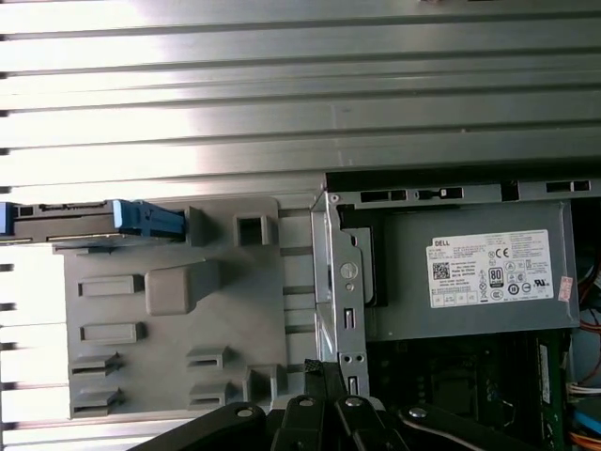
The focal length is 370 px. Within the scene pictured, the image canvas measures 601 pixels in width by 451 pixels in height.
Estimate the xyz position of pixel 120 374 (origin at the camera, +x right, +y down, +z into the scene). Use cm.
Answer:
(-18.1, 14.4, 36.8)

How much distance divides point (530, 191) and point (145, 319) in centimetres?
34.9

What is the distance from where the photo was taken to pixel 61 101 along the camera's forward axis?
0.383 metres

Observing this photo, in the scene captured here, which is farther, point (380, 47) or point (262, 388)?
point (380, 47)

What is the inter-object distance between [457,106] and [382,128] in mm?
84

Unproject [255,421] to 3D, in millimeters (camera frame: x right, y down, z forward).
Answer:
(-12, 52, 99)

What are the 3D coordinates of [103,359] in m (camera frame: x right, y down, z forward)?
(-0.188, 0.123, 0.350)

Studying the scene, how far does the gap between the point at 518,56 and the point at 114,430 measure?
0.576 meters

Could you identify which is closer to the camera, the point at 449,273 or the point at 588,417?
the point at 449,273

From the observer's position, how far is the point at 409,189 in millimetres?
217

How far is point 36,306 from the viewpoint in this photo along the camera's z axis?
37.5cm

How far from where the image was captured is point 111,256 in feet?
1.219

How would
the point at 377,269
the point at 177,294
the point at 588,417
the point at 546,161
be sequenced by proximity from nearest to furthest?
the point at 377,269
the point at 177,294
the point at 588,417
the point at 546,161

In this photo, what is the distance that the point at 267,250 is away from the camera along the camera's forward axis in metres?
0.377

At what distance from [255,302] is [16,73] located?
34.4 cm

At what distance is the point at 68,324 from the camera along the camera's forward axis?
367mm

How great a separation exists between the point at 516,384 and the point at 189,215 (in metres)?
0.358

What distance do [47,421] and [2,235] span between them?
10.06 inches

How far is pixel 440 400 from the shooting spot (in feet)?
1.172

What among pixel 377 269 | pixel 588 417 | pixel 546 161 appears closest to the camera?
pixel 377 269

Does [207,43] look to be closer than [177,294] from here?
No

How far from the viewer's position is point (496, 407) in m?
0.362

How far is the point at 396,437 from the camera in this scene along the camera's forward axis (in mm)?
88
